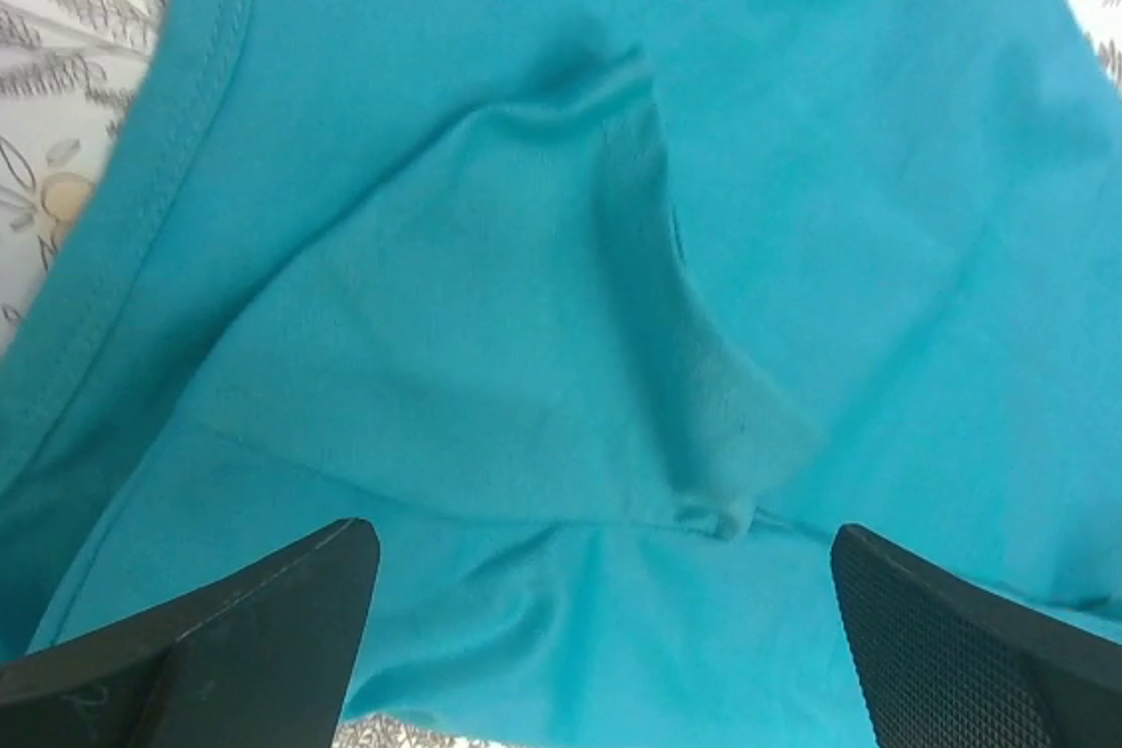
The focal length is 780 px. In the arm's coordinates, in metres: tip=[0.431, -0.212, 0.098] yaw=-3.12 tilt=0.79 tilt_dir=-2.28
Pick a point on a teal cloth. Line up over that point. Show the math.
Teal cloth: pixel (613, 279)
Spot straight below the gripper: (439, 435)
Error right in the picture ≈ 0.055 m
Error up in the picture ≈ 0.038 m
Picture right, in the arm's axes = (cos(yaw), sin(yaw)) = (cos(-3.12), sin(-3.12)) = (-1.000, -0.022)
Picture up, in the arm's axes = (-sin(yaw), cos(yaw)) = (0.022, -1.000)
Move = error right × picture right + error up × picture up = 0.055 × (-1.000, -0.022) + 0.038 × (0.022, -1.000) = (-0.054, -0.039) m
Goal = tip + move = (0.431, -0.212) + (-0.054, -0.039) = (0.377, -0.251) m
Distance to move = √((-0.054)² + (-0.039)²) = 0.067 m
Lined up before the move (within 0.02 m)? 0.067 ≥ 0.02, so no
